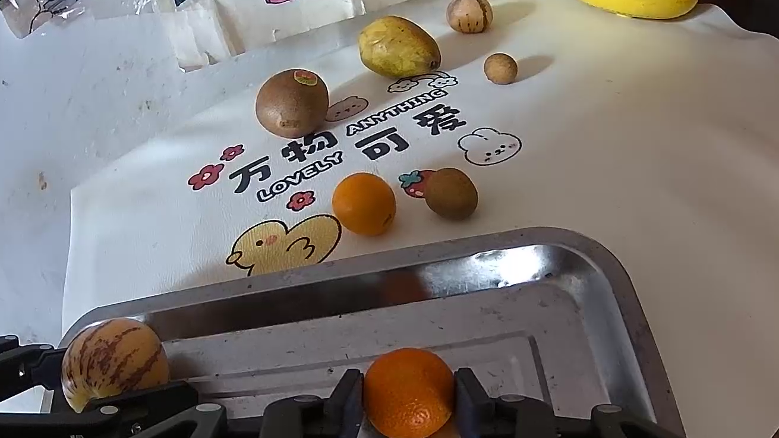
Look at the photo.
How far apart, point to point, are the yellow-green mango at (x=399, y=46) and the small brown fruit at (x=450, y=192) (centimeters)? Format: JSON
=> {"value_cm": 17.4}
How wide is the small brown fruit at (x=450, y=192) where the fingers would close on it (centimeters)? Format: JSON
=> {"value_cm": 2.9}
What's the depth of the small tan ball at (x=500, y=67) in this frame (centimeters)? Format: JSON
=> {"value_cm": 31.7}
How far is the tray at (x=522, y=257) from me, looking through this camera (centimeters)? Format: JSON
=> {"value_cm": 19.0}
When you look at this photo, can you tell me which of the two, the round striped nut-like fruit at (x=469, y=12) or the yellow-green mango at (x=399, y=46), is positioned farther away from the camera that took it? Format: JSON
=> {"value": "round striped nut-like fruit"}
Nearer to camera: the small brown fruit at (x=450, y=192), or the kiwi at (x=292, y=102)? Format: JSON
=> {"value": "small brown fruit"}
